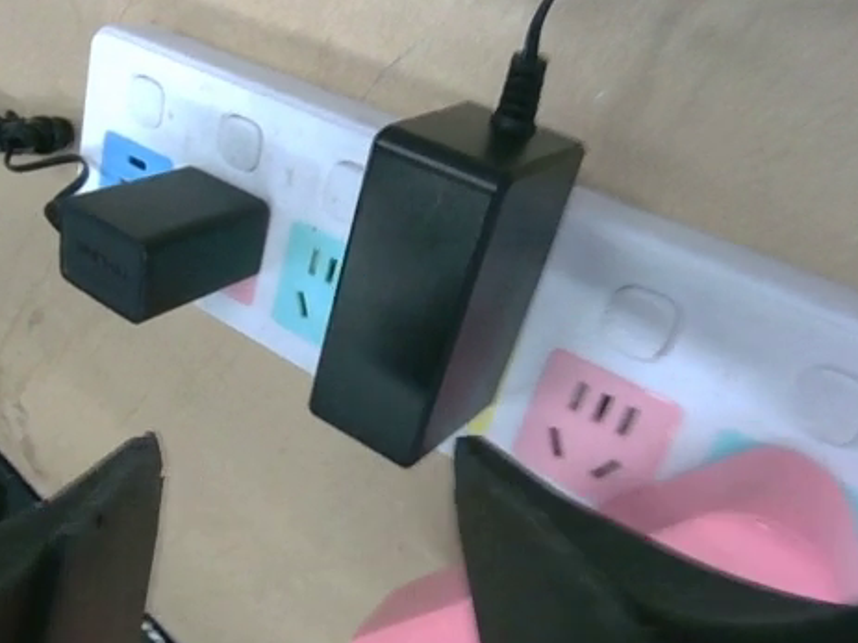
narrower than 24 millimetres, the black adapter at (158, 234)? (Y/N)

N

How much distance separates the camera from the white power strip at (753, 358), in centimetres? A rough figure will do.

17 centimetres

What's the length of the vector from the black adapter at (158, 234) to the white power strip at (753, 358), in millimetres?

141 millimetres

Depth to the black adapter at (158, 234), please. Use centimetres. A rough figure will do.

21 centimetres

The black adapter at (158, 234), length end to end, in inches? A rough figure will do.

2 inches

